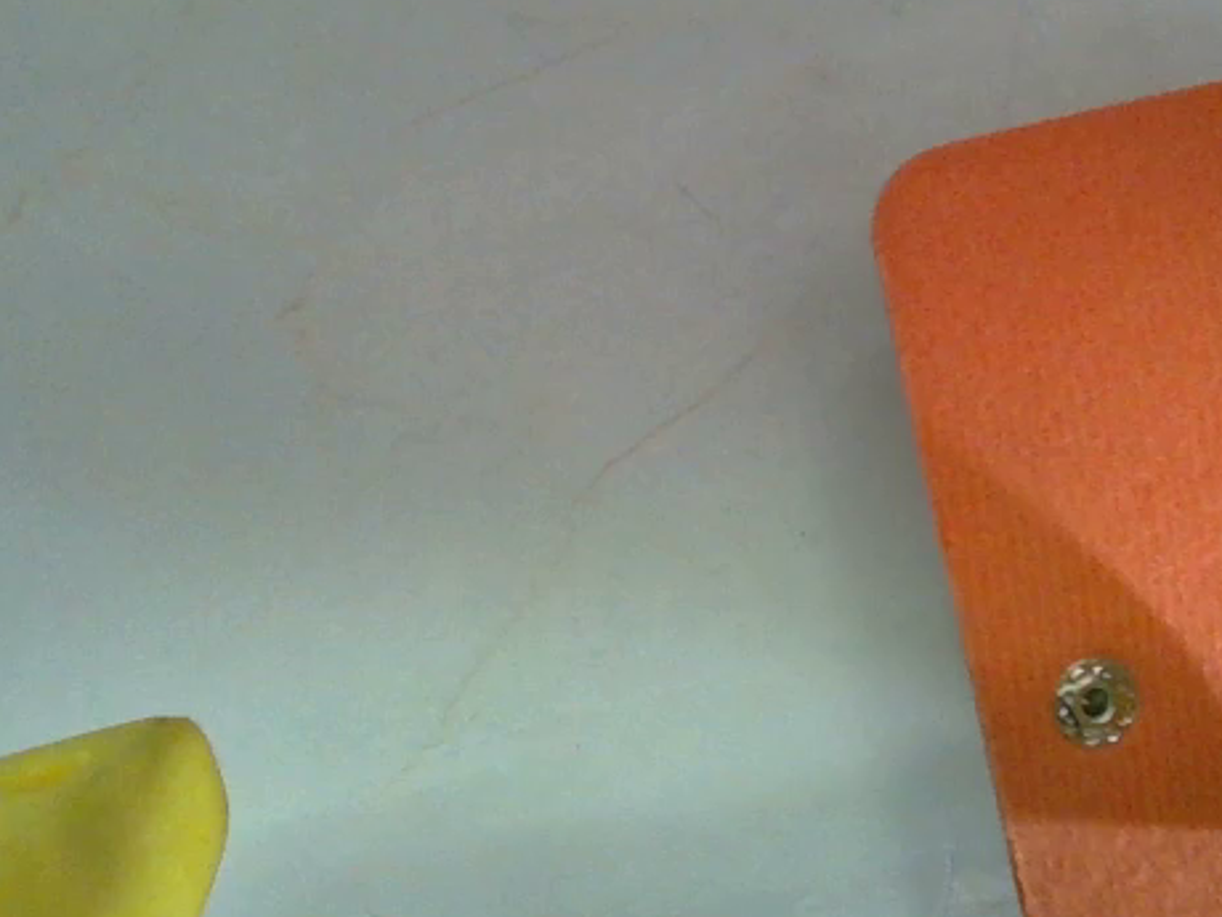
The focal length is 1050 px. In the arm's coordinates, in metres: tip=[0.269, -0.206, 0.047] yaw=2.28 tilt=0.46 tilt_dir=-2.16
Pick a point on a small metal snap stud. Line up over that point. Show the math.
Small metal snap stud: at (1093, 697)
Spot straight below the gripper: (773, 670)
Error right in the image ≈ 0.032 m
Error up in the image ≈ 0.005 m, ignoring height (the point only appears below the landing spot because of the viewpoint)
Image right, in the arm's axes = (cos(yaw), sin(yaw)) = (cos(2.28), sin(2.28)) = (-0.651, 0.759)
Image up, in the arm's axes = (-sin(yaw), cos(yaw)) = (-0.759, -0.651)
Move = error right × image right + error up × image up = 0.032 × (-0.651, 0.759) + 0.005 × (-0.759, -0.651) = (-0.025, 0.021) m
Target = tip + move = (0.269, -0.206) + (-0.025, 0.021) = (0.244, -0.185) m
Distance to move = √((-0.025)² + 0.021²) = 0.033 m
Lined up to begin with (within 0.02 m)? 0.033 ≥ 0.02, so no
